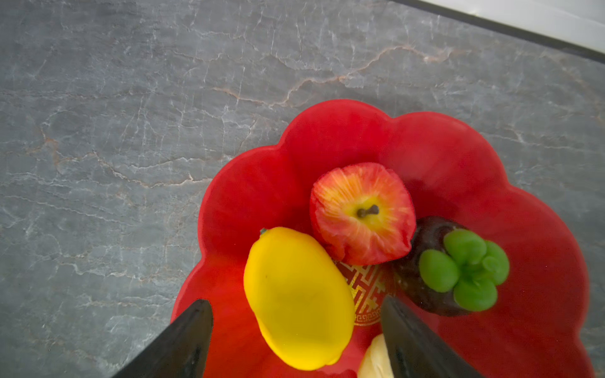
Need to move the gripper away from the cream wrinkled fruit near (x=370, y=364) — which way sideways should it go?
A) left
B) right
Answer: A
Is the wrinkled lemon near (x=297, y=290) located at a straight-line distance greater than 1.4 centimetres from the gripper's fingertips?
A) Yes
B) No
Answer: A
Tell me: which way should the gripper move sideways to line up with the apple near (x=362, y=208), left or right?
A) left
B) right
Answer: B
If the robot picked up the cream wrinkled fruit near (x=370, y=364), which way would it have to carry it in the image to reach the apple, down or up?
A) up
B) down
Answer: A
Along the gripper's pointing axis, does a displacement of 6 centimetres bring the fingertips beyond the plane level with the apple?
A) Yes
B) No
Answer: A
